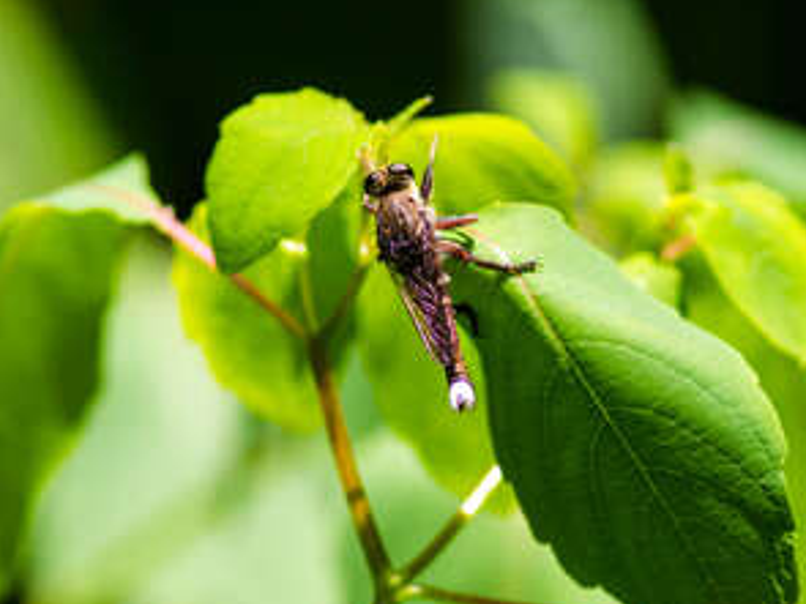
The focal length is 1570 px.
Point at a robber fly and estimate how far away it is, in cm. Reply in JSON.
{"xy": [424, 263], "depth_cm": 14.2}
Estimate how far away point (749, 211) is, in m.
0.159
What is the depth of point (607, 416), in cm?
13.4
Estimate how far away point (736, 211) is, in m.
0.159
